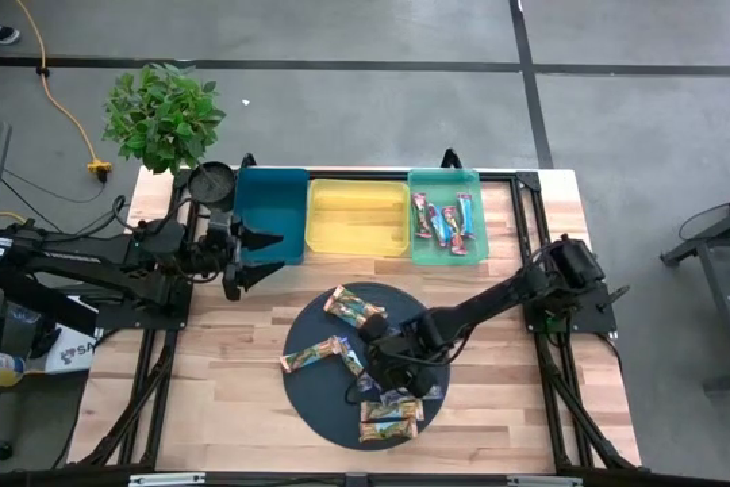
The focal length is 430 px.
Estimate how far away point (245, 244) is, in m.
0.81
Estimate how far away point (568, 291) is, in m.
0.66
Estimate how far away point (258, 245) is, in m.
0.80
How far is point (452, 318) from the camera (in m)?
0.72
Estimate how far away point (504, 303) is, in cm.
68.0
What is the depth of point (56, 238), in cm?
72.5
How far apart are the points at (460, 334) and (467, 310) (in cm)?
4.2
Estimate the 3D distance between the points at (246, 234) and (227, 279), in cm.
13.6
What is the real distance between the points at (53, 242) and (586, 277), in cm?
86.6
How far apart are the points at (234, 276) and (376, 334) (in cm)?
34.5
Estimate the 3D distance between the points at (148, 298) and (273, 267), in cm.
33.8
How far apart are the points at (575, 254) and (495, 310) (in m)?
0.15
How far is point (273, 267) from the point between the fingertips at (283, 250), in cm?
4.5
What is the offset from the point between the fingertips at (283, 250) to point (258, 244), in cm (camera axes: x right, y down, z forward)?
-5.0, -1.2, 3.4
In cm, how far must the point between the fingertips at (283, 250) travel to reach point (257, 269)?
6.4
